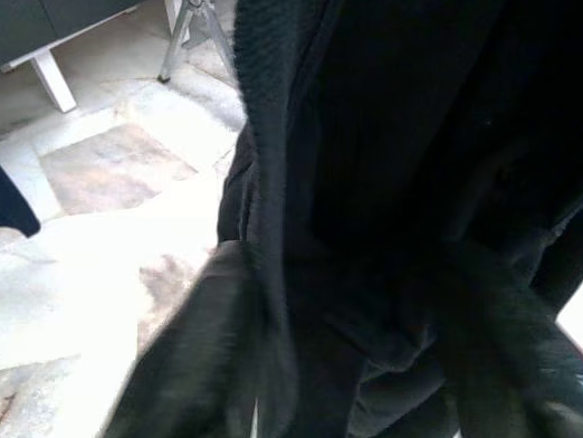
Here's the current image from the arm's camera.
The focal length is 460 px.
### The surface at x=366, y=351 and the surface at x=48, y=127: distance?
1.211 m.

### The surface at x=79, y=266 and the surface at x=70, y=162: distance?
0.288 m.

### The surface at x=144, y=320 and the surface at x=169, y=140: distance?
0.469 m.

